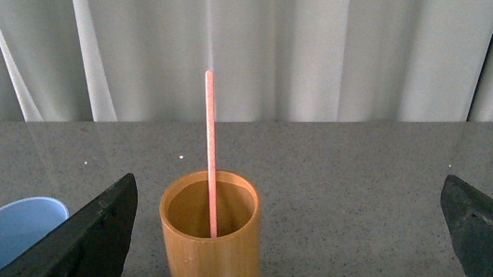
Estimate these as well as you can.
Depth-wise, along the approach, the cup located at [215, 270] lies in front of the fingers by 0.103 m.
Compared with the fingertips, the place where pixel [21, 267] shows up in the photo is lower.
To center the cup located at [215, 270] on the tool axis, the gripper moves 0.036 m left and 0.183 m down.
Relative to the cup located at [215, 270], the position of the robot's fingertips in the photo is higher.
